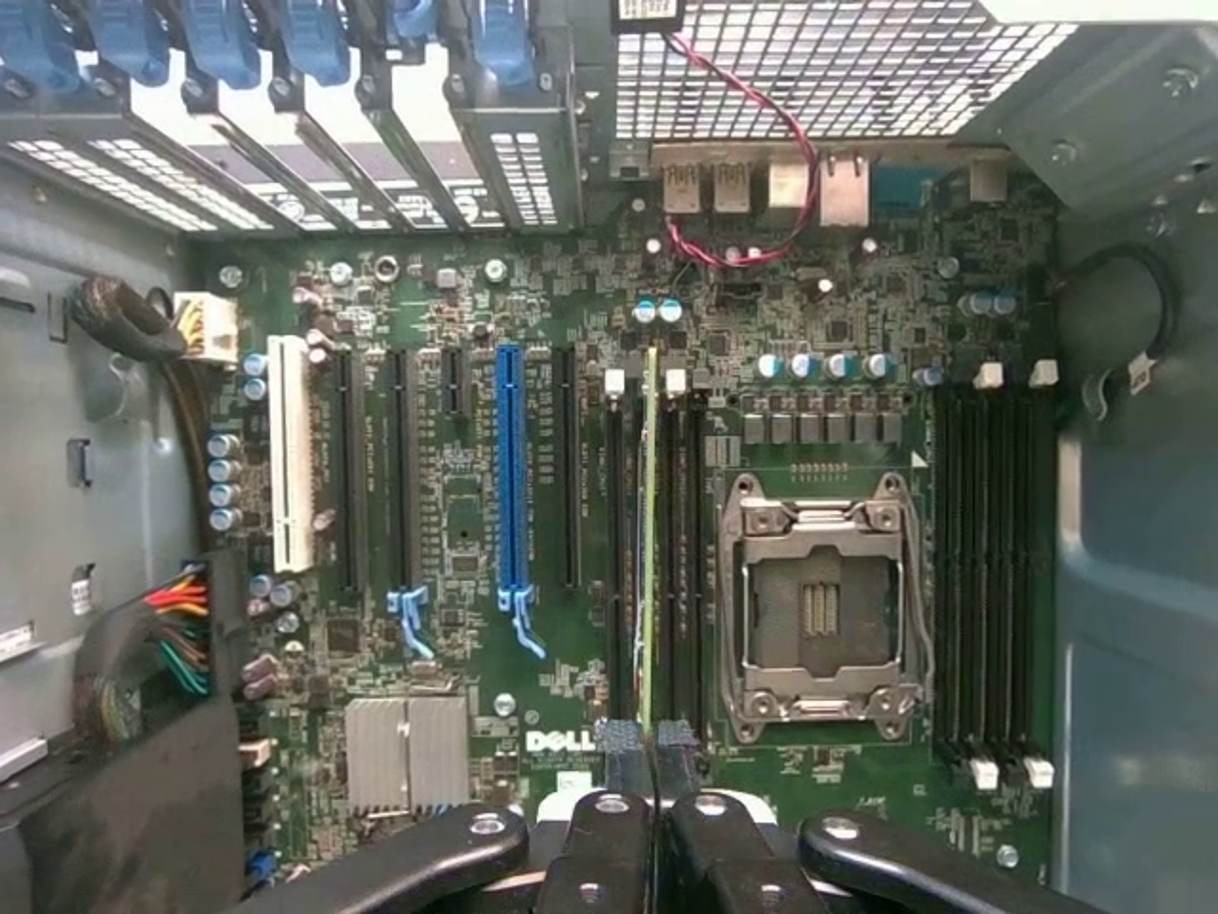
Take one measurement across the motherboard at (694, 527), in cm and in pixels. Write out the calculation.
Actual size ≈ 31.6 cm
Edges: (214, 527), (1051, 527)
Apparent size = 1051 − 214 = 837 px
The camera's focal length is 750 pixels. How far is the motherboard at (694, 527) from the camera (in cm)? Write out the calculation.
Depth = focal length × actual size ÷ apparent size = 750 × 31.6 ÷ 837 = 28.3 cm
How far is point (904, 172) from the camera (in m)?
0.27
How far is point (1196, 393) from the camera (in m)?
0.22
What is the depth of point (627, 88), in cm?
20.7
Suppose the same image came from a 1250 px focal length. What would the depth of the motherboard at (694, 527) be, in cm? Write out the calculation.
Depth = focal length × actual size ÷ apparent size = 1250 × 31.6 ÷ 837 = 47.2 cm
